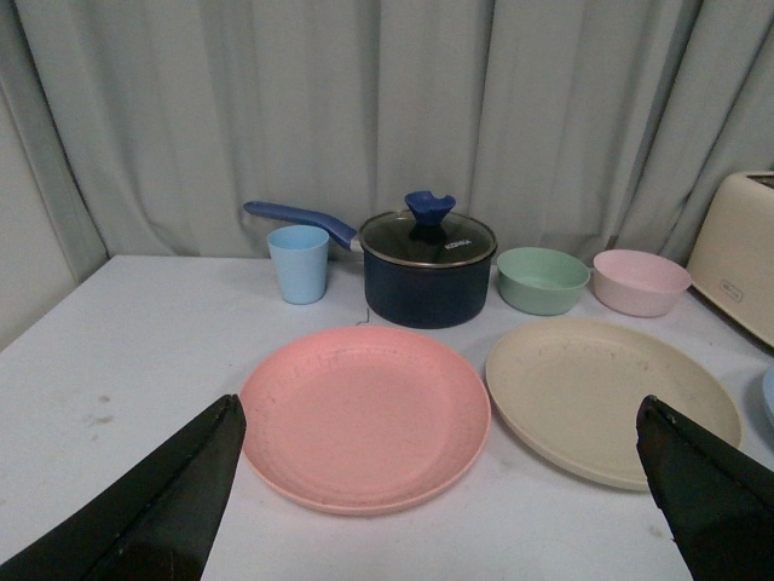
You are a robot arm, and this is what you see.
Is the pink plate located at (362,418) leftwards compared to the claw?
yes
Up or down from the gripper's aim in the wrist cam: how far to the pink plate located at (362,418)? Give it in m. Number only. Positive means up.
-0.253
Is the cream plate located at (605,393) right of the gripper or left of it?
right
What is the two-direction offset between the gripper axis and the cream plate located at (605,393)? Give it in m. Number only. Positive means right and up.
0.209, -0.253
